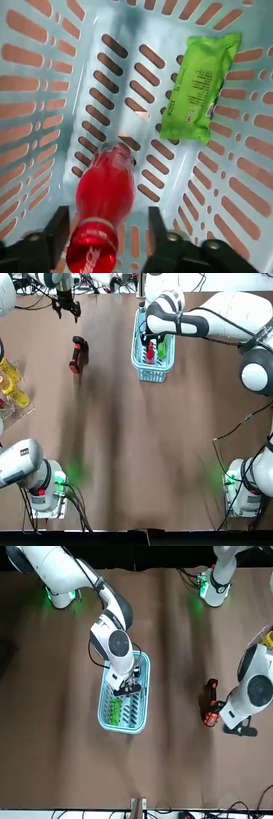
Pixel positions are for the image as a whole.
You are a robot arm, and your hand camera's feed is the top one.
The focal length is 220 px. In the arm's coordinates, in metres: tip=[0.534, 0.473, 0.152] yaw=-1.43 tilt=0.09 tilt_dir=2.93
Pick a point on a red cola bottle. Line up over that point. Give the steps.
Red cola bottle: pixel (104, 199)
Going straight down, the gripper lands at: (109, 214)
Offset right in the picture ≈ -0.002 m
Offset up in the picture ≈ 0.011 m
Picture right, in the arm's axes = (cos(yaw), sin(yaw)) = (cos(-1.43), sin(-1.43)) = (0.140, -0.990)
Picture up, in the arm's axes = (-sin(yaw), cos(yaw)) = (0.990, 0.140)
Move = offset right × picture right + offset up × picture up = -0.002 × (0.140, -0.990) + 0.011 × (0.990, 0.140) = (0.011, 0.004) m
Goal = tip + move = (0.534, 0.473) + (0.011, 0.004) = (0.545, 0.477) m
Distance to move = √(0.011² + 0.004²) = 0.012 m
Already lined up (within 0.02 m)? 0.012 < 0.02, so yes
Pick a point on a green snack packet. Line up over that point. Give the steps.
Green snack packet: pixel (198, 87)
Going straight down, the gripper lands at: (109, 214)
Offset right in the picture ≈ 0.086 m
Offset up in the picture ≈ 0.088 m
Picture right, in the arm's axes = (cos(yaw), sin(yaw)) = (cos(-1.43), sin(-1.43)) = (0.140, -0.990)
Picture up, in the arm's axes = (-sin(yaw), cos(yaw)) = (0.990, 0.140)
Move = offset right × picture right + offset up × picture up = 0.086 × (0.140, -0.990) + 0.088 × (0.990, 0.140) = (0.099, -0.073) m
Goal = tip + move = (0.534, 0.473) + (0.099, -0.073) = (0.633, 0.400) m
Distance to move = √(0.099² + (-0.073)²) = 0.123 m
Already lined up (within 0.02 m)? 0.123 ≥ 0.02, so no
